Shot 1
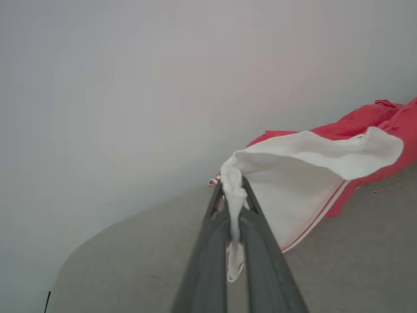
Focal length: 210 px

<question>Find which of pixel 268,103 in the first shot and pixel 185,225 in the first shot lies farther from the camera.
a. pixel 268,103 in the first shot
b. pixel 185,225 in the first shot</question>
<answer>a. pixel 268,103 in the first shot</answer>
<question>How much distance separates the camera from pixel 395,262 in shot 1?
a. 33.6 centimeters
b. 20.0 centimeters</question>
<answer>b. 20.0 centimeters</answer>
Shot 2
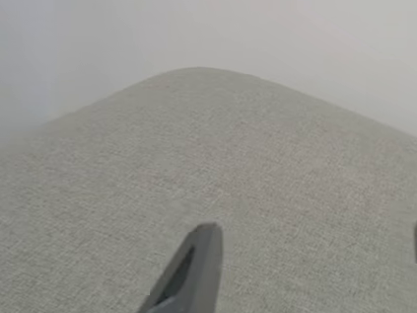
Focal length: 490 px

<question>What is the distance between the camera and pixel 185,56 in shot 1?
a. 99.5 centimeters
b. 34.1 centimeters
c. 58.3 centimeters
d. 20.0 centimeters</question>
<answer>b. 34.1 centimeters</answer>
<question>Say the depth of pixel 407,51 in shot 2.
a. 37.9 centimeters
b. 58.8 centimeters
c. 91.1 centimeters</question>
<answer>b. 58.8 centimeters</answer>
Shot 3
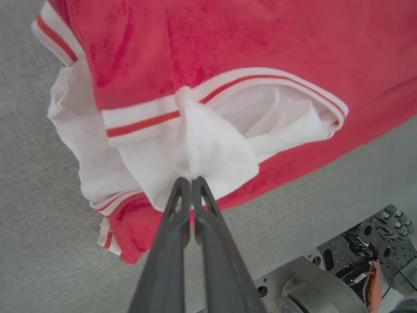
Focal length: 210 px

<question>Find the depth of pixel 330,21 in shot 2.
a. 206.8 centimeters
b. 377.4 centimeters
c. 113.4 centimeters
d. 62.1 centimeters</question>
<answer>d. 62.1 centimeters</answer>
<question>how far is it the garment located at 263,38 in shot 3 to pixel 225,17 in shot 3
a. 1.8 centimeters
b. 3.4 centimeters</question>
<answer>b. 3.4 centimeters</answer>
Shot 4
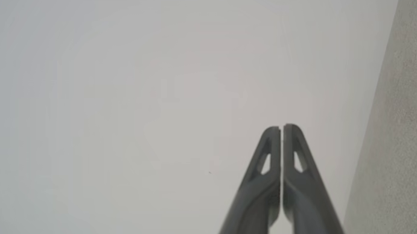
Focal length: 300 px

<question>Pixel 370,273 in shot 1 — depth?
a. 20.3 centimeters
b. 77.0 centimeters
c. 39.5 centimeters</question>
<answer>a. 20.3 centimeters</answer>
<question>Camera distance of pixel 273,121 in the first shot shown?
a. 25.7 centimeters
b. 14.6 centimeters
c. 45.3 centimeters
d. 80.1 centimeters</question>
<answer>c. 45.3 centimeters</answer>
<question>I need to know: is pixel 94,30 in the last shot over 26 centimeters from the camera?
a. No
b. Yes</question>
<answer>b. Yes</answer>
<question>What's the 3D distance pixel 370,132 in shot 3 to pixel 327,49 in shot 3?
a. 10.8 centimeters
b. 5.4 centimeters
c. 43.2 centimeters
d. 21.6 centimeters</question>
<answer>a. 10.8 centimeters</answer>
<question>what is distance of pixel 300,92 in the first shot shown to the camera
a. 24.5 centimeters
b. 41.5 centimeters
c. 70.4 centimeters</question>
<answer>b. 41.5 centimeters</answer>
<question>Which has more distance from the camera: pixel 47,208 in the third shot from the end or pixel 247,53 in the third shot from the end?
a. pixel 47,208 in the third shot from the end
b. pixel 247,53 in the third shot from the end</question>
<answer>b. pixel 247,53 in the third shot from the end</answer>
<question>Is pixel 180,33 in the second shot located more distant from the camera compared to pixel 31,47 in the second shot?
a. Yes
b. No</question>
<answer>b. No</answer>
